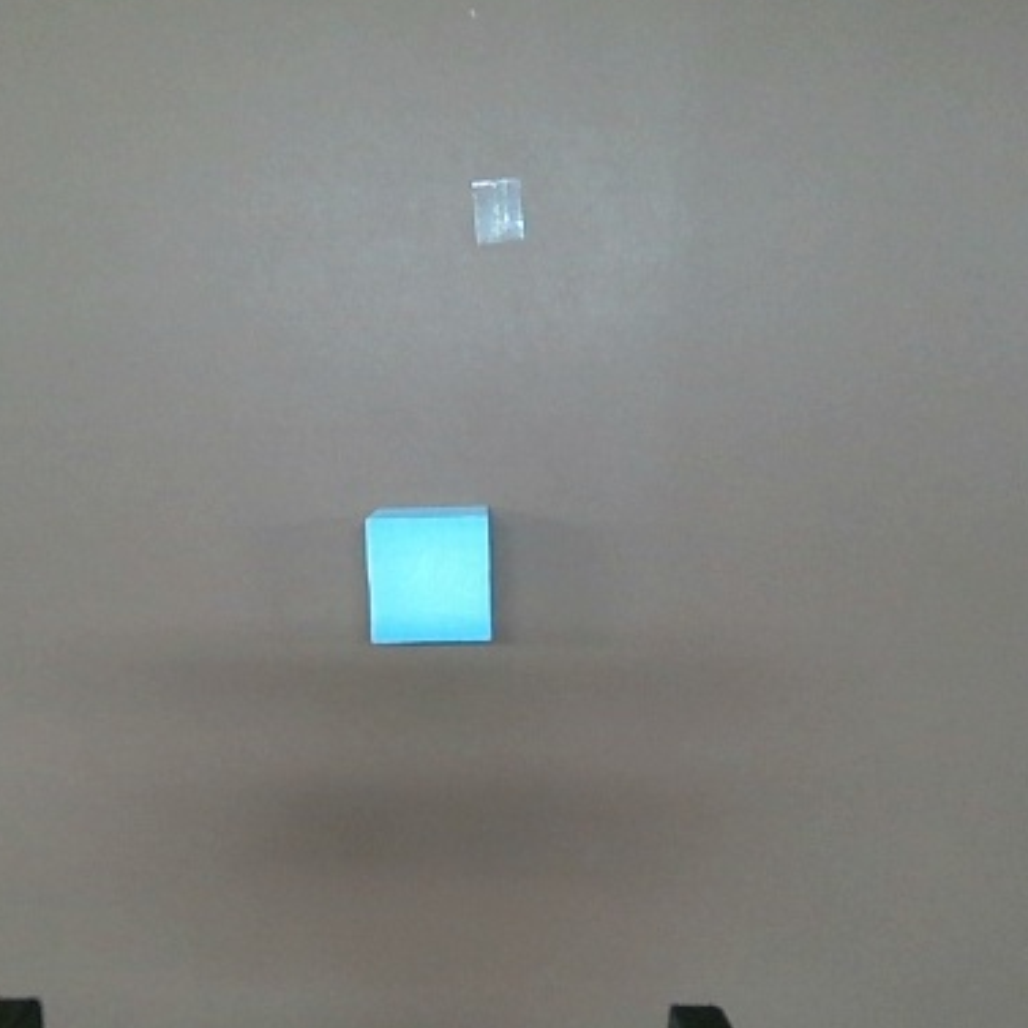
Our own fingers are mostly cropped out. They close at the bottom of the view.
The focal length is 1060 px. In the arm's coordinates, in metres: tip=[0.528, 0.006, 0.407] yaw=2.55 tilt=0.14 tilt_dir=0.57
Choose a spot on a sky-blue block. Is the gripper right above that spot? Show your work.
Sky-blue block: pixel (426, 552)
Where the gripper would land: (449, 580)
Gap right in the picture ≈ -0.011 m
Gap up in the picture ≈ 0.015 m
Picture right, in the arm's axes = (cos(yaw), sin(yaw)) = (cos(2.55), sin(2.55)) = (-0.830, 0.558)
Picture up, in the arm's axes = (-sin(yaw), cos(yaw)) = (-0.558, -0.830)
Move = gap right · picture right + gap up · picture up = -0.011 · (-0.830, 0.558) + 0.015 · (-0.558, -0.830) = (0.001, -0.019) m
Target = tip + move = (0.528, 0.006) + (0.001, -0.019) = (0.529, -0.013) m
Distance to move = √(0.001² + (-0.019)²) = 0.019 m
Lined up (within 0.02 m)? 0.019 < 0.02, so yes
